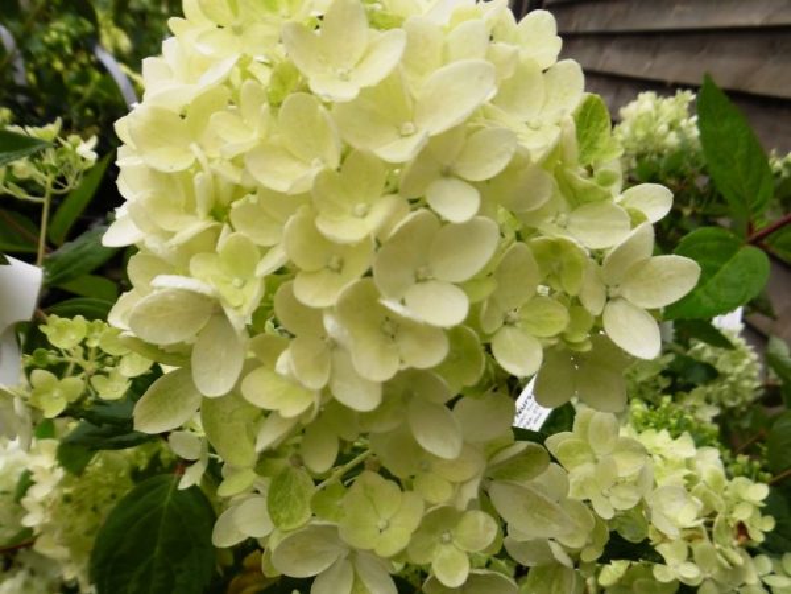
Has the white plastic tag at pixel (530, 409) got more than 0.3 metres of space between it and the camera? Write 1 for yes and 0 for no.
1
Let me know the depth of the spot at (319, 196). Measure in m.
0.291 metres
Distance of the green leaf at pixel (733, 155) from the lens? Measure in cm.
42.3 centimetres
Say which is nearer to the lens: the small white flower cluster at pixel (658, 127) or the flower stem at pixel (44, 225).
the flower stem
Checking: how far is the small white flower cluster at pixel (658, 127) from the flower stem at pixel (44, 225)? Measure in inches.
16.4 inches
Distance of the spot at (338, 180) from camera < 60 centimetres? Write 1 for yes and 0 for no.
1
